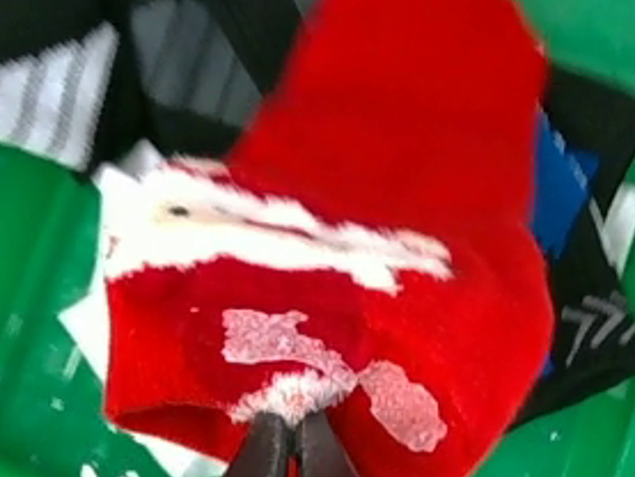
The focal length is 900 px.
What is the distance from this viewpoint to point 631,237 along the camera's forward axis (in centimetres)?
31.2

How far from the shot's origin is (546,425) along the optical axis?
315 millimetres

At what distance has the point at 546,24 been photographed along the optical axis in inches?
13.59

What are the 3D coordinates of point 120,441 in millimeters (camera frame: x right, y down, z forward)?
(-75, 77, 334)

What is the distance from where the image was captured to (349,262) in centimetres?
15.1

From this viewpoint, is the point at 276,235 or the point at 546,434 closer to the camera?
the point at 276,235

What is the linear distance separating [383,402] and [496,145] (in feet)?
0.296

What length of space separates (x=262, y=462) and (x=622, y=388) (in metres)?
0.195

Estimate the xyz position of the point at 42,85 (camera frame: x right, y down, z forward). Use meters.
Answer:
(-0.091, -0.050, 0.299)

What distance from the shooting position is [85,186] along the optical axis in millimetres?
348

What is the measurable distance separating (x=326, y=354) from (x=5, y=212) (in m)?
0.223

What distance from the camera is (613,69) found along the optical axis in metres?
0.338

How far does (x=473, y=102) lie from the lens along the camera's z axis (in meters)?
0.221

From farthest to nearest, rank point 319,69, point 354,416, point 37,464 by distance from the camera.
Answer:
point 37,464 → point 319,69 → point 354,416

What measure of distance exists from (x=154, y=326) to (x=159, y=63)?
0.672 ft

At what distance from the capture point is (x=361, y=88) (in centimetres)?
21.6

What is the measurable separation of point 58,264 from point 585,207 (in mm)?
199

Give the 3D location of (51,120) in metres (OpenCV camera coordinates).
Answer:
(-0.089, -0.039, 0.301)

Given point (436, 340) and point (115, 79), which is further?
point (115, 79)

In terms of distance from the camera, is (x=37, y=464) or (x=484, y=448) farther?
(x=37, y=464)

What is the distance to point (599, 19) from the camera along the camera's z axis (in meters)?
0.343

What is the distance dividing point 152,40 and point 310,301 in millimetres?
209

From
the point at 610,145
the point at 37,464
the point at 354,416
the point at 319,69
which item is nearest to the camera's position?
the point at 354,416
